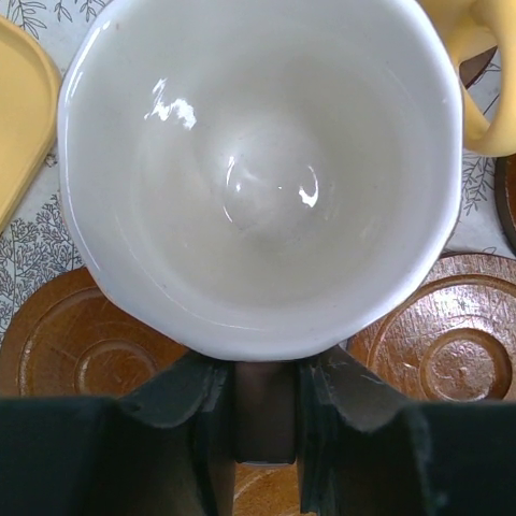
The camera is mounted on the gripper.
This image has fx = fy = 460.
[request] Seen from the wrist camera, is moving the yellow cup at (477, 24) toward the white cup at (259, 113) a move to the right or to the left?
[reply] left
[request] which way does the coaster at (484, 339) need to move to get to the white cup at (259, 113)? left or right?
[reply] left
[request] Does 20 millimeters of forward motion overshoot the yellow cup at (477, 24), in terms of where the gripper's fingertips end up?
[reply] No
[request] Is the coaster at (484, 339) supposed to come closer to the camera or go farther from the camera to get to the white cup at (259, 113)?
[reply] closer
